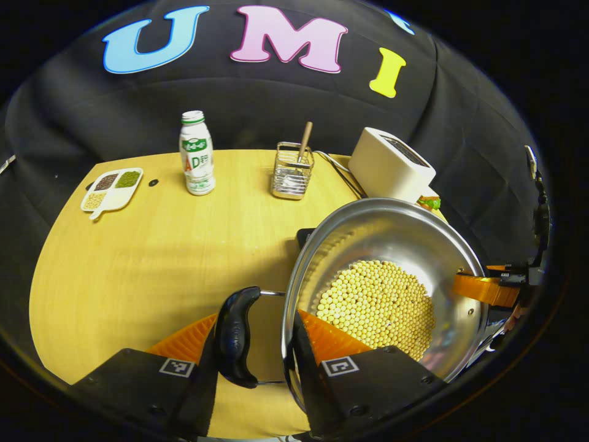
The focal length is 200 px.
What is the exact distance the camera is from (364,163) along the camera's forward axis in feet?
1.60

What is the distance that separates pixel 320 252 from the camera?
6.91 inches

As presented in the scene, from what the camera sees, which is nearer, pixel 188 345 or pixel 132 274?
pixel 188 345

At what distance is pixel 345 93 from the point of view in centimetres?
50.4

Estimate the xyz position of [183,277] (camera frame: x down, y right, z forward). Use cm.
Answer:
(9.9, -16.5, 25.3)

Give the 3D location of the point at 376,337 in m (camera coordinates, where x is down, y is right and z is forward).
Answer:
(0.135, 0.095, 0.160)

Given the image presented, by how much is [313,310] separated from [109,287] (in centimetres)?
31.5

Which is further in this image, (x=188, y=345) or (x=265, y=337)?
(x=265, y=337)

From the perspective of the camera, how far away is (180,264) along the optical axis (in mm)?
267

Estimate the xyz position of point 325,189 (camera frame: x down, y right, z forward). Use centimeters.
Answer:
(-8.6, 7.8, 47.8)

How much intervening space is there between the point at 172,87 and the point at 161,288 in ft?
1.89

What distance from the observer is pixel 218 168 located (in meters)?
0.47

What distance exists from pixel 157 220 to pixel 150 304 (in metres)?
0.19

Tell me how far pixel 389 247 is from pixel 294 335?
18.2 centimetres

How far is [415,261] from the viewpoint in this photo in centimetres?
23.3

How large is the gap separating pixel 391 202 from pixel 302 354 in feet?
0.62

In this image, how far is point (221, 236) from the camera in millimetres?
324

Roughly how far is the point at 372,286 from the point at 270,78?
0.62 metres

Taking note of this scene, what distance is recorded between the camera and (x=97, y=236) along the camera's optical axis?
24.2 centimetres

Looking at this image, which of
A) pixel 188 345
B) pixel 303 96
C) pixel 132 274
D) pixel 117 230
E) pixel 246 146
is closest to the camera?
pixel 188 345

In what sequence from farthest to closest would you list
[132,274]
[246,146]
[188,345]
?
[246,146], [132,274], [188,345]

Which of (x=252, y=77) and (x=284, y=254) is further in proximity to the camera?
(x=252, y=77)

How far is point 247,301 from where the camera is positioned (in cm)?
11.6
